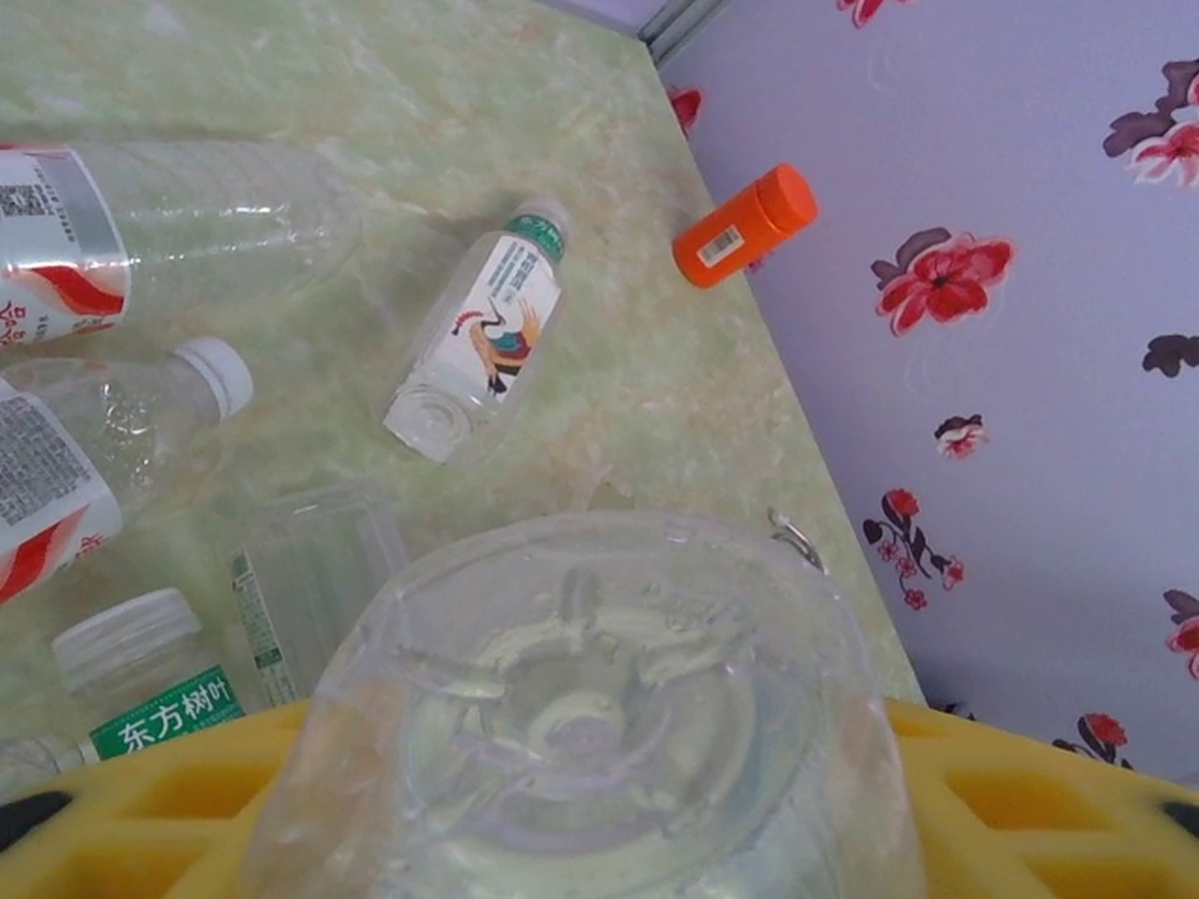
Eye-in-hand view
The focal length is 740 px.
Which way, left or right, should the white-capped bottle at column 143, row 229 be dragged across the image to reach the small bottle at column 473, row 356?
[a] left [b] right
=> [b] right
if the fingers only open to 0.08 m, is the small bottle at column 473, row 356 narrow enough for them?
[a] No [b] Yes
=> [b] Yes
